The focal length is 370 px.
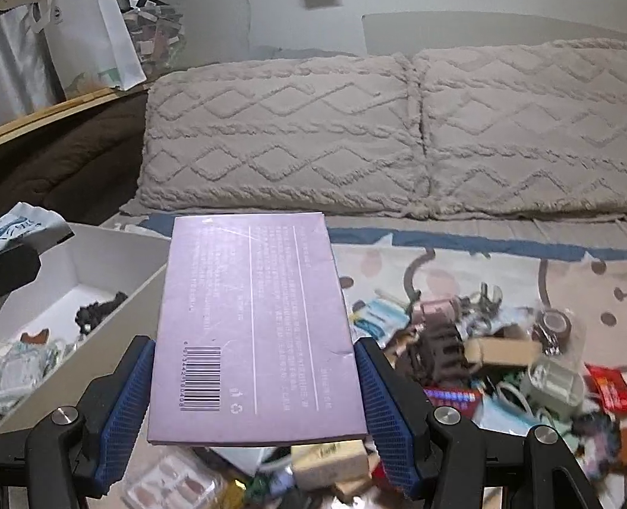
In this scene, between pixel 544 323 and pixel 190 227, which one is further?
pixel 544 323

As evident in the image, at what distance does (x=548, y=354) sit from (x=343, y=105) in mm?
594

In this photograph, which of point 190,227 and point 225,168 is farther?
point 225,168

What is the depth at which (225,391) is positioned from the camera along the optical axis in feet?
0.327

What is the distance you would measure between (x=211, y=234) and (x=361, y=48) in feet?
3.736

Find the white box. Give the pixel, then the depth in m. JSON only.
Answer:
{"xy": [109, 256], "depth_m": 0.461}

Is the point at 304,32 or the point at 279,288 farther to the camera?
the point at 304,32

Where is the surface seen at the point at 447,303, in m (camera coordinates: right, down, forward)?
(0.142, 0.051, 0.368)

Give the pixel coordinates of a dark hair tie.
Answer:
[100,307]

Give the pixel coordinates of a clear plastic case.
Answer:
[175,487]

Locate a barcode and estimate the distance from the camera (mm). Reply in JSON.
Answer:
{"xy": [202, 380], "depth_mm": 101}

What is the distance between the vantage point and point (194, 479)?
10.06 inches

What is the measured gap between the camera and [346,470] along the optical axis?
0.226 metres

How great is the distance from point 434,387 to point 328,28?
1.139 metres

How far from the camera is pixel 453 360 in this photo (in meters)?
0.287

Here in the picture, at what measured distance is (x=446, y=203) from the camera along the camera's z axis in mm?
658

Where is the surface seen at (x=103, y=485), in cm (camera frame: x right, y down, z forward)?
(-4.3, 5.1, 5.8)

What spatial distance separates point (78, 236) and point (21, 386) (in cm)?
24.9

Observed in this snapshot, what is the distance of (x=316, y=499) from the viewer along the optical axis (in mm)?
217

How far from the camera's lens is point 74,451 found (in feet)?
0.196

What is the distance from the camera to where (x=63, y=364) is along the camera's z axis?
235 mm
